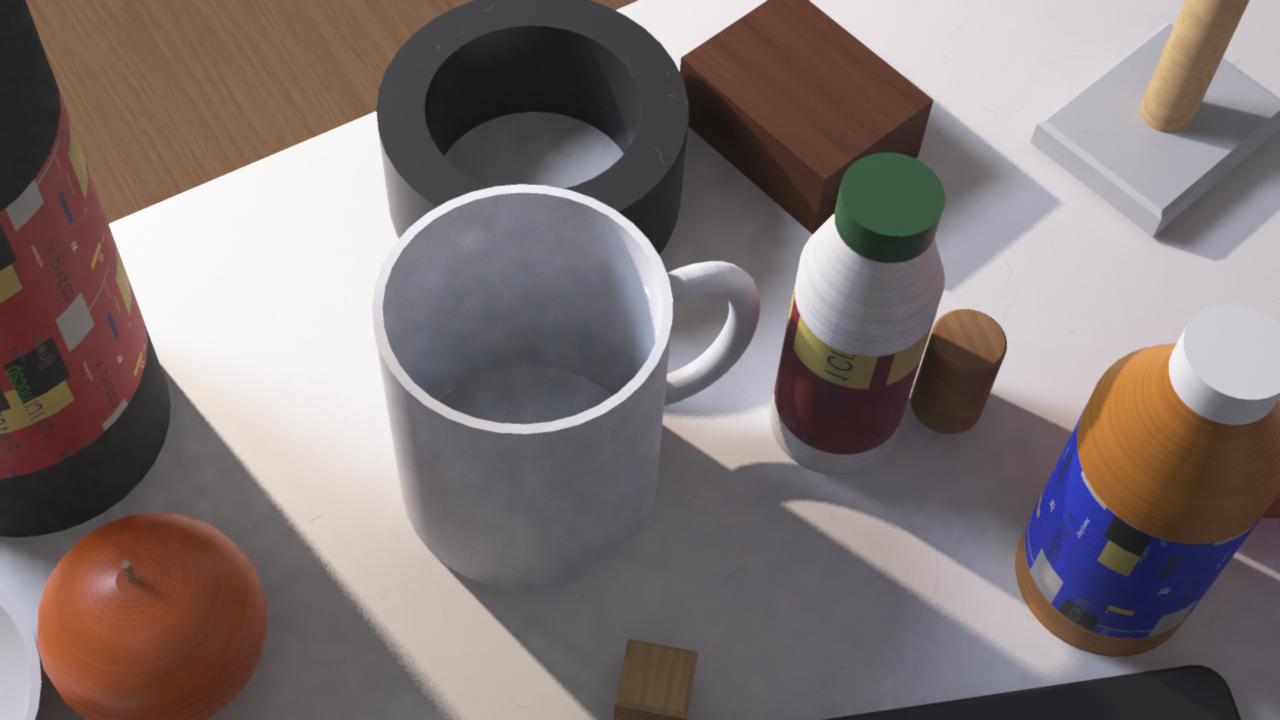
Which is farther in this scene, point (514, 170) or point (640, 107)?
point (514, 170)

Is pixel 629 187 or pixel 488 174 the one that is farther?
pixel 488 174

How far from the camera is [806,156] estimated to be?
623mm

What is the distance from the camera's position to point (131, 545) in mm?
502

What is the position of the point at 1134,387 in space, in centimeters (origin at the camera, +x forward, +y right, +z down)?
(48.4, 13.7, 0.8)

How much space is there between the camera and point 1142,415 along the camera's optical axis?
47.8 centimetres

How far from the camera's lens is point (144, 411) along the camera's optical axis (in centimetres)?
56.5

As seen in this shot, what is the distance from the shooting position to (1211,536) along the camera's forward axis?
487 millimetres

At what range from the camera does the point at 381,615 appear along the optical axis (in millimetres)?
558

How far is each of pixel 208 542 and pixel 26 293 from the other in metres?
0.091

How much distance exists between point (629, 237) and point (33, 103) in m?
0.171

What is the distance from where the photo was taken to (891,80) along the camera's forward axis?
0.643 meters

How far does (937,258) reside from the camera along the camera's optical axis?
0.517 m

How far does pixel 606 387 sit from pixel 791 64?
0.144 m

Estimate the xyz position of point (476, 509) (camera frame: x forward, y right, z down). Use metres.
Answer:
(0.521, -0.049, 0.045)

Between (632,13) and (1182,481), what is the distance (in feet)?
1.057
